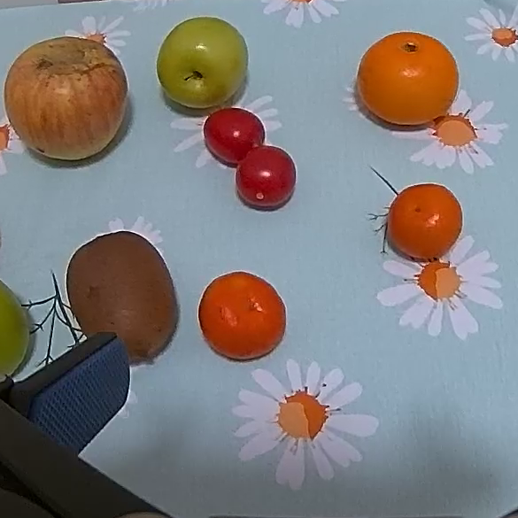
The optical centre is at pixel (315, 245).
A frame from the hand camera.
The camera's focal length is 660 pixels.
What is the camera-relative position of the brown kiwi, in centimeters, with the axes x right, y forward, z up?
(-9.8, 28.2, -4.4)
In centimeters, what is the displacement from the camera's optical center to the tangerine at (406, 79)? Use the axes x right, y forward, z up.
(4.0, 36.6, 5.7)
